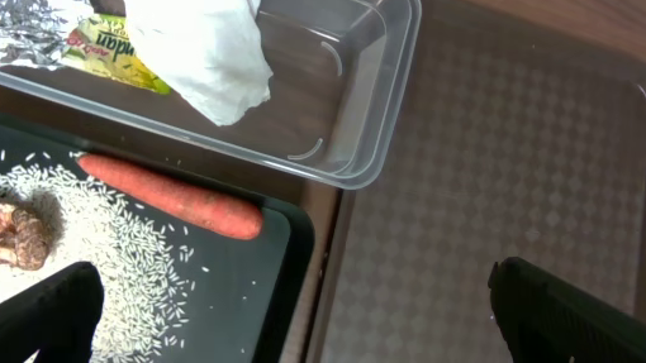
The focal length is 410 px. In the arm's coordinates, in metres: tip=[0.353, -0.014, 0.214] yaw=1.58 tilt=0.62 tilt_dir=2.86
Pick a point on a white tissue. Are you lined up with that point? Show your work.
White tissue: pixel (191, 29)
Spot straight below the gripper: (240, 220)
Gap right in the picture ≈ -0.037 m
Gap up in the picture ≈ 0.133 m
Picture right, in the arm's axes = (cos(yaw), sin(yaw)) = (cos(1.58), sin(1.58)) = (-0.009, 1.000)
Picture up, in the arm's axes = (-sin(yaw), cos(yaw)) = (-1.000, -0.009)
Move = gap right × picture right + gap up × picture up = -0.037 × (-0.009, 1.000) + 0.133 × (-1.000, -0.009) = (-0.133, -0.038) m
Target = tip + move = (0.353, -0.014) + (-0.133, -0.038) = (0.220, -0.052) m
Distance to move = √((-0.133)² + (-0.038)²) = 0.138 m
Lined up (within 0.02 m)? 0.138 ≥ 0.02, so no
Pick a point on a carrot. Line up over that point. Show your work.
Carrot: pixel (217, 211)
Spot straight below the gripper: (240, 220)
Gap right in the picture ≈ -0.016 m
Gap up in the picture ≈ 0.006 m
Picture right, in the arm's axes = (cos(yaw), sin(yaw)) = (cos(1.58), sin(1.58)) = (-0.009, 1.000)
Picture up, in the arm's axes = (-sin(yaw), cos(yaw)) = (-1.000, -0.009)
Move = gap right × picture right + gap up × picture up = -0.016 × (-0.009, 1.000) + 0.006 × (-1.000, -0.009) = (-0.006, -0.016) m
Target = tip + move = (0.353, -0.014) + (-0.006, -0.016) = (0.347, -0.030) m
Distance to move = √((-0.006)² + (-0.016)²) = 0.017 m
Lined up already (within 0.02 m)? 0.017 < 0.02, so yes
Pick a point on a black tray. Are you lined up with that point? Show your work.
Black tray: pixel (251, 289)
Spot straight below the gripper: (240, 220)
Gap right in the picture ≈ 0.012 m
Gap up in the picture ≈ -0.052 m
Picture right, in the arm's axes = (cos(yaw), sin(yaw)) = (cos(1.58), sin(1.58)) = (-0.009, 1.000)
Picture up, in the arm's axes = (-sin(yaw), cos(yaw)) = (-1.000, -0.009)
Move = gap right × picture right + gap up × picture up = 0.012 × (-0.009, 1.000) + (-0.052) × (-1.000, -0.009) = (0.052, 0.012) m
Target = tip + move = (0.353, -0.014) + (0.052, 0.012) = (0.405, -0.002) m
Distance to move = √(0.052² + 0.012²) = 0.053 m
Lined up (within 0.02 m)? 0.053 ≥ 0.02, so no
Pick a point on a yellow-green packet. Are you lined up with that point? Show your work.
Yellow-green packet: pixel (99, 53)
Spot straight below the gripper: (240, 220)
Gap right in the picture ≈ -0.101 m
Gap up in the picture ≈ 0.116 m
Picture right, in the arm's axes = (cos(yaw), sin(yaw)) = (cos(1.58), sin(1.58)) = (-0.009, 1.000)
Picture up, in the arm's axes = (-sin(yaw), cos(yaw)) = (-1.000, -0.009)
Move = gap right × picture right + gap up × picture up = -0.101 × (-0.009, 1.000) + 0.116 × (-1.000, -0.009) = (-0.115, -0.102) m
Target = tip + move = (0.353, -0.014) + (-0.115, -0.102) = (0.238, -0.116) m
Distance to move = √((-0.115)² + (-0.102)²) = 0.154 m
Lined up (within 0.02 m)? 0.154 ≥ 0.02, so no
